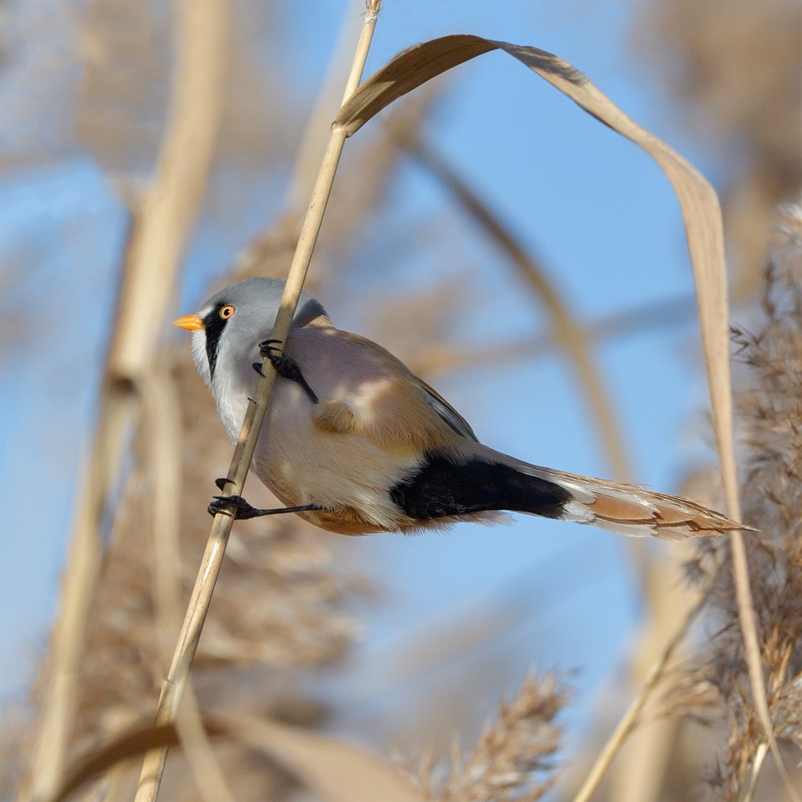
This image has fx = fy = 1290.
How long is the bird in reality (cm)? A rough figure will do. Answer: Approximately 14 cm.
